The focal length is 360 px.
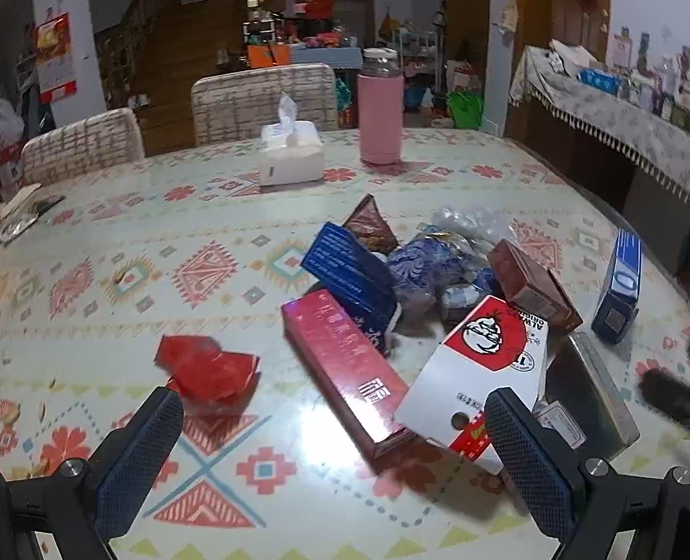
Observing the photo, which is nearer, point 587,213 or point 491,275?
point 491,275

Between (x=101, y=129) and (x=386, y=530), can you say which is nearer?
(x=386, y=530)

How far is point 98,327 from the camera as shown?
0.29m

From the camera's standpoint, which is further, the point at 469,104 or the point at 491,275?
the point at 469,104

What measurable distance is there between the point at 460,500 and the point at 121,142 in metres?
0.92

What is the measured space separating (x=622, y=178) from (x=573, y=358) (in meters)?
1.84

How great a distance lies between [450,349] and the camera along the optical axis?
0.656 ft

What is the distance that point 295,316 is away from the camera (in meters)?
0.27

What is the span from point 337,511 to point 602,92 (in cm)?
156.5

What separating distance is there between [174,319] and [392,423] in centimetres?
21.6

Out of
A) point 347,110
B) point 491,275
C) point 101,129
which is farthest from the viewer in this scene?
point 347,110

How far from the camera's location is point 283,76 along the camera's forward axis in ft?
2.86

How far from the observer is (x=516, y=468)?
0.266ft

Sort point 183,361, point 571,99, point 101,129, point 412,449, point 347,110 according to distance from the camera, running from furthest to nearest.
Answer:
point 347,110 > point 571,99 > point 101,129 > point 183,361 > point 412,449

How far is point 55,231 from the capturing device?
451 mm

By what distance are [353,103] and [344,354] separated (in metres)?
3.11

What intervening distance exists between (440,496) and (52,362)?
13.84 inches

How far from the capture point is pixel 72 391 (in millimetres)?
231

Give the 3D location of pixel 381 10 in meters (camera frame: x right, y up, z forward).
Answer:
(0.528, 3.671, 3.819)

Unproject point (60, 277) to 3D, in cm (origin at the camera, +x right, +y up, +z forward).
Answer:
(-37.0, 0.6, 35.6)

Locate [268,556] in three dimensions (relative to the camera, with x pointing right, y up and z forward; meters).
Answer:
(-0.042, -0.156, 0.153)

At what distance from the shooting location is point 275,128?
0.52 metres

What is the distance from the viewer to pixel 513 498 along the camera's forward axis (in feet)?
0.57
